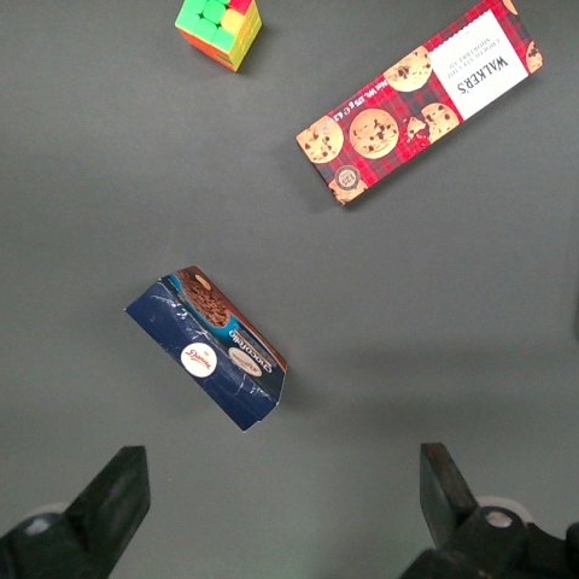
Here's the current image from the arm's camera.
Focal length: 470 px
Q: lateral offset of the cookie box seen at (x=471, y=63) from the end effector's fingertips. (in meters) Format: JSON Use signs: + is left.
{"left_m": -0.164}
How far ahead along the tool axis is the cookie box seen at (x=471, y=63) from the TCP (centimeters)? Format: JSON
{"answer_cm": 32.2}
